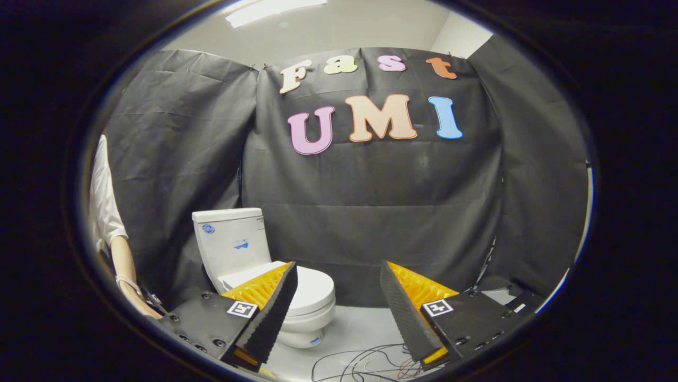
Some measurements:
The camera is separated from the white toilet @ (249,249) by 73 cm.
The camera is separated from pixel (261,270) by 69 cm.
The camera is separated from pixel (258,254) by 77 cm.
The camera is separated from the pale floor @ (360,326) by 71 cm.
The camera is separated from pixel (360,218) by 92 cm.
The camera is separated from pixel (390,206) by 87 cm.
